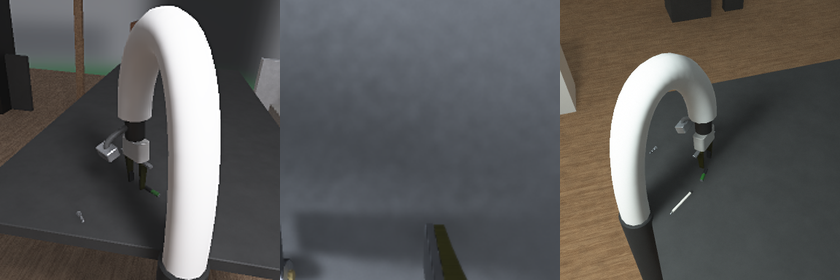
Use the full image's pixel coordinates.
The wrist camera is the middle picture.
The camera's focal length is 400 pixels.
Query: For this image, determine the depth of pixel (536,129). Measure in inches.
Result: 4.3 inches from the camera.
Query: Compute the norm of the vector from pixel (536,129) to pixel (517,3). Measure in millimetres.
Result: 32 millimetres
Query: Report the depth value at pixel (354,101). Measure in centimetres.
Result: 10.5 centimetres, roughly.
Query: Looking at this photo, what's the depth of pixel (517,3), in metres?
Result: Maybe 0.097 metres.
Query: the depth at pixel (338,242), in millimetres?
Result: Close to 121 millimetres.
